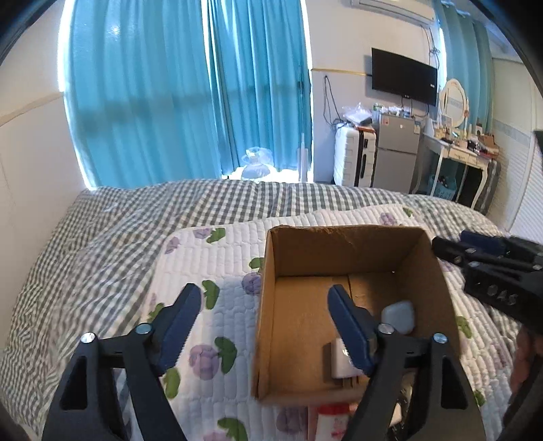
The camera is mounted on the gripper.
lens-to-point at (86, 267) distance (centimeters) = 28.4
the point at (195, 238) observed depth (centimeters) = 38.2
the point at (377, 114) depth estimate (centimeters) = 132.6
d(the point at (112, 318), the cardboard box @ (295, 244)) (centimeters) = 25.8
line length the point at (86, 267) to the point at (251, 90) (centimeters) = 208.2
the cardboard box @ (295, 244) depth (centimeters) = 25.6
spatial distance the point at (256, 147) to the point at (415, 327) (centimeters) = 206.9
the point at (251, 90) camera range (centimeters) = 173.6
